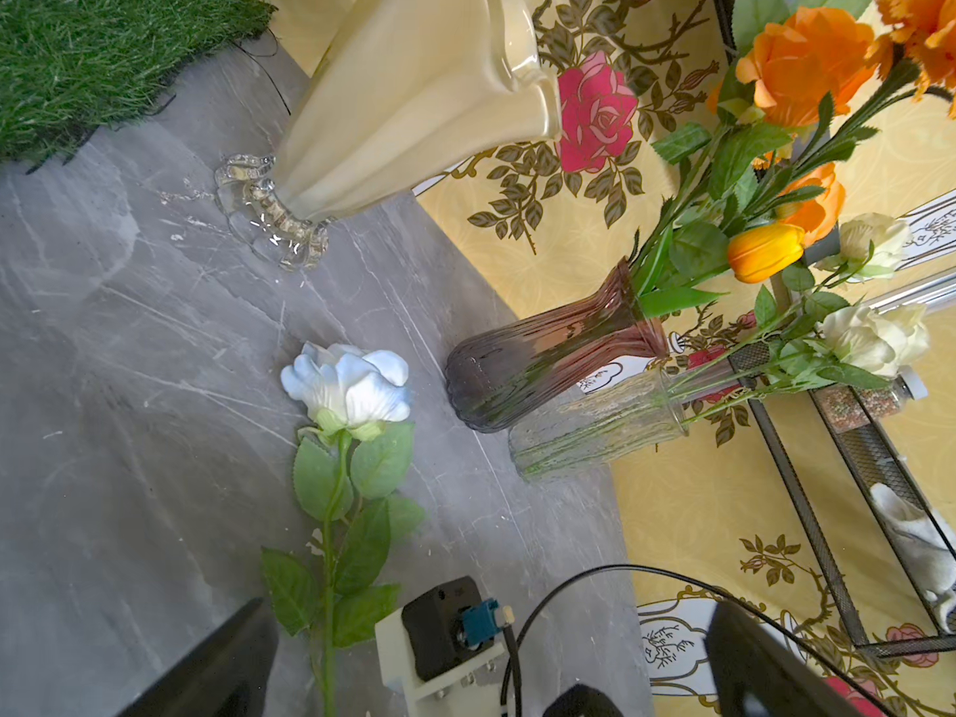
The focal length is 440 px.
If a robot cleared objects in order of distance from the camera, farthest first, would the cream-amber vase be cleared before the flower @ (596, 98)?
No

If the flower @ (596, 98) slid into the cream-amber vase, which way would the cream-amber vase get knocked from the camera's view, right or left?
Left

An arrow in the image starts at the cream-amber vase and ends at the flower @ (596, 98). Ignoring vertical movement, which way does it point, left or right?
Right

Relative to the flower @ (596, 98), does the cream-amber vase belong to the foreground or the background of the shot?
The foreground

